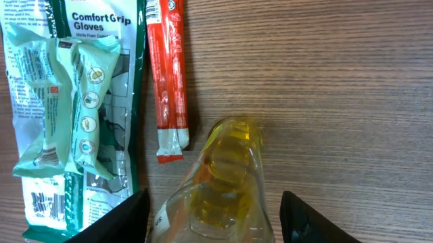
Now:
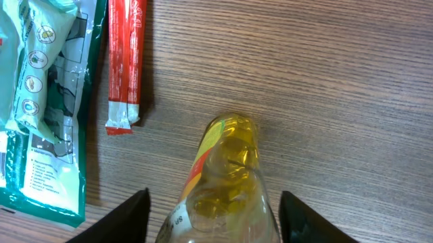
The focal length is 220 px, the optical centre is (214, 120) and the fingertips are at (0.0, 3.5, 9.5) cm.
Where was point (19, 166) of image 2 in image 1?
[77, 206]
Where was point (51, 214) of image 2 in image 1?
out of view
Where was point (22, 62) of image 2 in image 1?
[76, 105]
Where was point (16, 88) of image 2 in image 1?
[73, 131]
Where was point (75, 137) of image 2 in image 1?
[128, 170]
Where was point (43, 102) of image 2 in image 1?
[97, 140]
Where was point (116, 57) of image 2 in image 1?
[160, 84]
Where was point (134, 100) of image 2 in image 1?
[184, 125]
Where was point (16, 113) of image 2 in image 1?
[75, 155]
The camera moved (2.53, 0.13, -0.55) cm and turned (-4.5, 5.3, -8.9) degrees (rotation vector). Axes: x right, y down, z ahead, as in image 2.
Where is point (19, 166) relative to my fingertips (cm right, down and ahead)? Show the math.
In image 1: (77, 206)
Lens distortion: small
Corrected for the turn = (77, 206) rotated by (4.5, -5.3, 8.9) degrees = (40, 167)
Disparity in x = 40 − 19 = 21 px
Pixels from centre = 40 − 214 = -174 px
Depth = (focal length × move right − pixels from centre × move ahead) ÷ disparity = (220 × 2.53 − (-174) × (-0.55)) ÷ 21 = (556.6 − 95.7) ÷ 21 = 460.9 ÷ 21 = 21.9 cm
Right of the camera ≈ -19.6 cm
Down from the camera ≈ 4.6 cm
Offset = (right, down, depth) − fingertips = (-19.6, 4.6, 21.9) − (0.0, 3.5, 9.5) = (-19.6, 1.1, 12.4) cm
If I closed now, would that point be between the fingertips? no
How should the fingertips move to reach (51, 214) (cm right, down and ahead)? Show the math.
In image 1: out of view, so can't triangulate
Estimated depth ≈ 22.7 cm
Right of the camera ≈ -17.1 cm
Down from the camera ≈ 9.9 cm
Offset = (right, down, depth) − fingertips = (-17.1, 9.9, 22.7) − (0.0, 3.5, 9.5) = (-17.1, 6.4, 13.2) cm
If I closed now, would that point be between the fingertips? no
